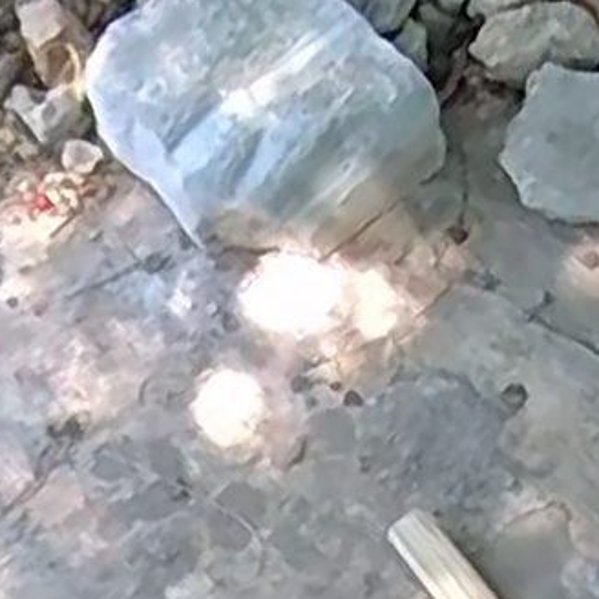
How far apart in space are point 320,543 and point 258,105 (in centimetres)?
33.4

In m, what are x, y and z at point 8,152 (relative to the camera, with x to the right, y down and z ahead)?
(-0.243, -0.121, 1.092)

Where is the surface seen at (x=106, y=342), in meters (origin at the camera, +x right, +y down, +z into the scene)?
(-0.147, 0.034, 0.975)

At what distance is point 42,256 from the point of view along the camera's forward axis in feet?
3.399

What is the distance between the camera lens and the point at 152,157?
38.42 inches

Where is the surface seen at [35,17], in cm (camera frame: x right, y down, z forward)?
(-22.5, -24.1, 113.2)

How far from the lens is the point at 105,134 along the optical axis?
105.3 cm

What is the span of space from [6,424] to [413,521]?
327mm

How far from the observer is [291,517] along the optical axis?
2.811ft

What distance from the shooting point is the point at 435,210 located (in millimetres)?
990

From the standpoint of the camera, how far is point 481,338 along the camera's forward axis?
0.930 metres

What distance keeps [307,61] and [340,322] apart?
0.199m

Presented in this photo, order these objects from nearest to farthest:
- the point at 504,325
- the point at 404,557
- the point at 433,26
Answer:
the point at 404,557, the point at 504,325, the point at 433,26

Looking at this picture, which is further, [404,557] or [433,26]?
[433,26]

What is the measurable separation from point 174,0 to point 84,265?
0.723 ft

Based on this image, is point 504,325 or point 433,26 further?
point 433,26

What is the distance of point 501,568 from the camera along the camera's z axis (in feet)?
2.654

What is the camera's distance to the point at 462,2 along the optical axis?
108.8 cm

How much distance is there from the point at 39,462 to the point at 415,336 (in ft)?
0.958

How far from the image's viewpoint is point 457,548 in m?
0.799

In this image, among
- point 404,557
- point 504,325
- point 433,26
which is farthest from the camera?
point 433,26

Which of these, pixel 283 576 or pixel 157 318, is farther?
pixel 157 318

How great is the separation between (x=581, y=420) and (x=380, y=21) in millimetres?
397
